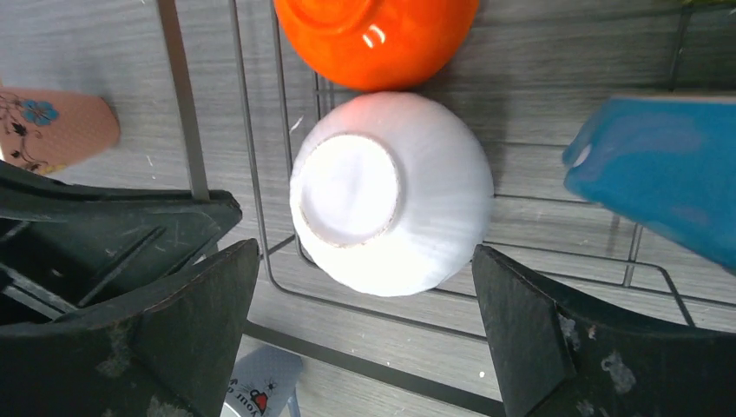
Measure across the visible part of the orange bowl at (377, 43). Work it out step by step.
True span: about 8.3 cm
Opposite edges: (292, 45), (459, 45)
Span in the image = 459 - 292 = 167 px
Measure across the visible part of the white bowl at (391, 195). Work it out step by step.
True span: about 10.2 cm
Opposite edges: (391, 92), (391, 295)
Span in the image = 295 - 92 = 203 px
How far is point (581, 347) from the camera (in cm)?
7.5
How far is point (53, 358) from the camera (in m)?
0.055
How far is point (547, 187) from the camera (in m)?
0.226
